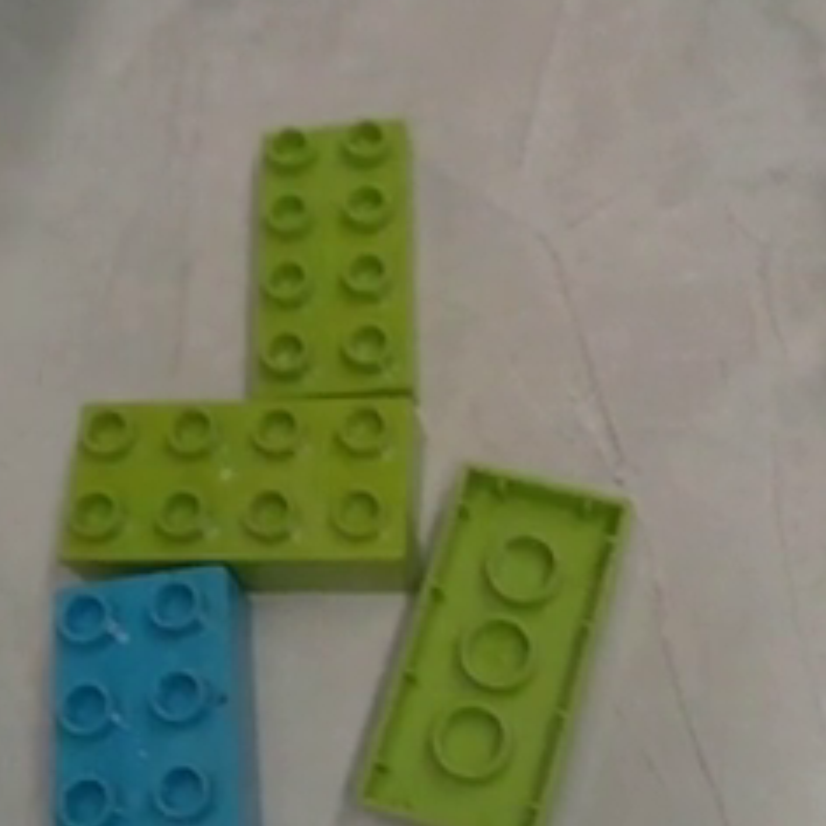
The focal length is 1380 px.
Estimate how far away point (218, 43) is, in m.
0.315
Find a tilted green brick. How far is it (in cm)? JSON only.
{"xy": [491, 656], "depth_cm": 24.2}
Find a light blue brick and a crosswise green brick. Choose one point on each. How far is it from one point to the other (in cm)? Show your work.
Light blue brick: pixel (159, 761), depth ≈ 23.0 cm
Crosswise green brick: pixel (250, 481), depth ≈ 24.9 cm
Offset across the image ≈ 4.8 cm
Depth offset = 24.9 - 23.0 = 1.9 cm
Distance = √(offset across the image² + depth offset²) = √(4.8² + 1.9²) = 5.2 cm
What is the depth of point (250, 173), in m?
0.299
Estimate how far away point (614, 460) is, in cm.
26.3
